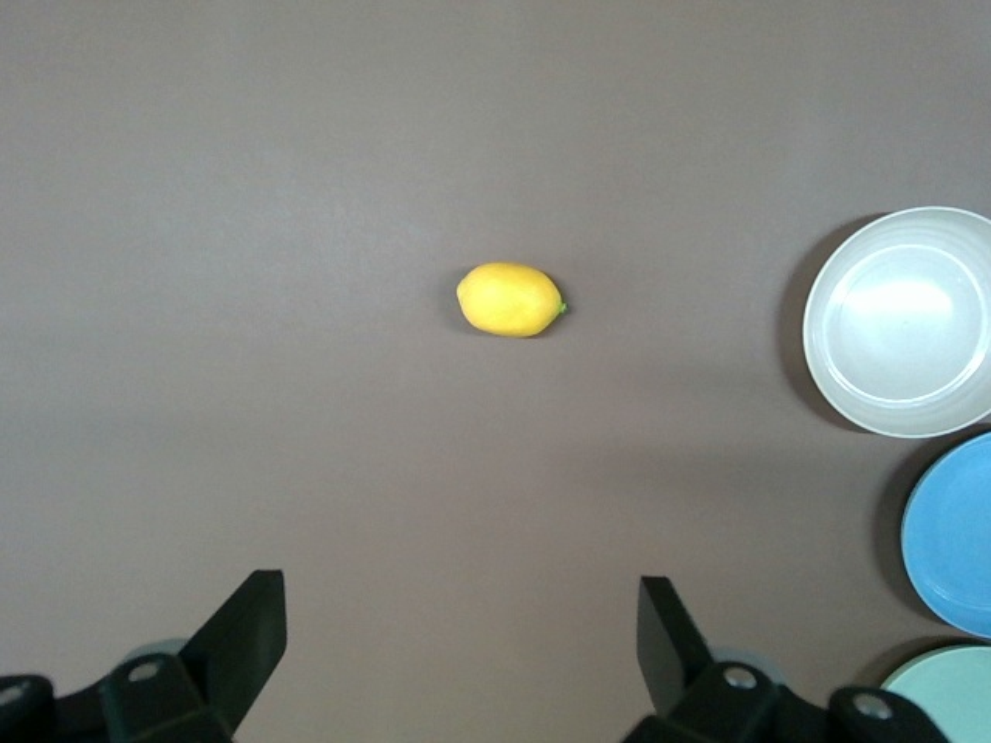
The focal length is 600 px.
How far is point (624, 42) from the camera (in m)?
0.514
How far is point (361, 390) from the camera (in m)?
0.566
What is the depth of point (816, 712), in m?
0.103
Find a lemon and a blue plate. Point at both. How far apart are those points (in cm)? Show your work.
Lemon: pixel (511, 301), depth ~ 49.3 cm
Blue plate: pixel (948, 511), depth ~ 54.1 cm
Offset across the image ~ 43.9 cm
Depth offset = 54.1 - 49.3 = 4.8 cm
Total distance = sqrt(offset across the image**2 + depth offset**2) = sqrt(43.9**2 + 4.8**2) = 44.2 cm
